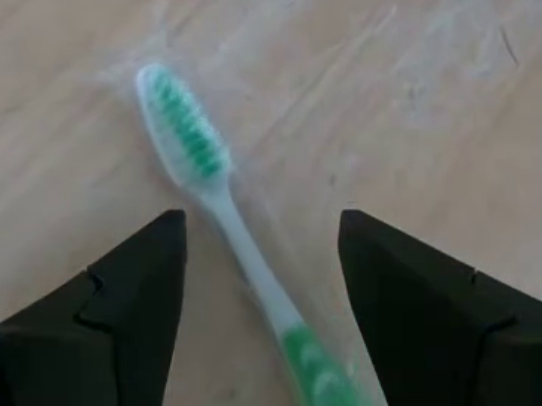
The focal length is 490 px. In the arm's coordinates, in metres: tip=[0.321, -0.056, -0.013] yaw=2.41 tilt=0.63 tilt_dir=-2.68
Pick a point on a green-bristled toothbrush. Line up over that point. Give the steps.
Green-bristled toothbrush: at (187, 152)
Where the gripper would land: (259, 226)
Gap right in the picture ≈ -0.018 m
Gap up in the picture ≈ 0.014 m
Picture right, in the arm's axes = (cos(yaw), sin(yaw)) = (cos(2.41), sin(2.41)) = (-0.744, 0.668)
Picture up, in the arm's axes = (-sin(yaw), cos(yaw)) = (-0.668, -0.744)
Move = gap right · picture right + gap up · picture up = -0.018 · (-0.744, 0.668) + 0.014 · (-0.668, -0.744) = (0.004, -0.022) m
Goal = tip + move = (0.321, -0.056) + (0.004, -0.022) = (0.325, -0.078) m
Length of the move = √(0.004² + (-0.022)²) = 0.022 m
Already lined up (within 0.02 m)? 0.022 ≥ 0.02, so no
